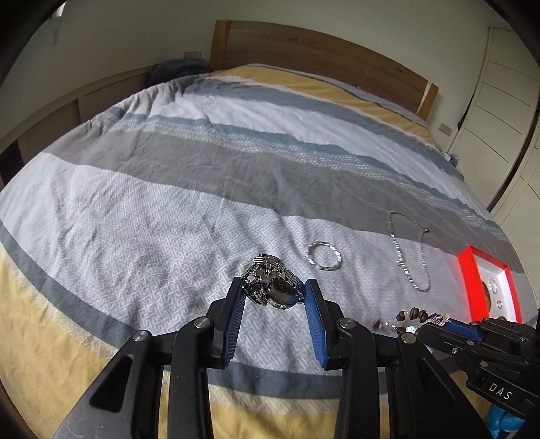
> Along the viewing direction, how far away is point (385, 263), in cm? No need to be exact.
About 23 cm
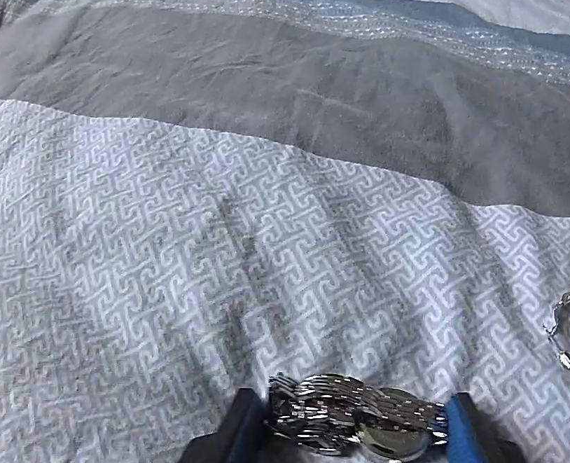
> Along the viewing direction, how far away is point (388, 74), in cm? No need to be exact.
About 23 cm
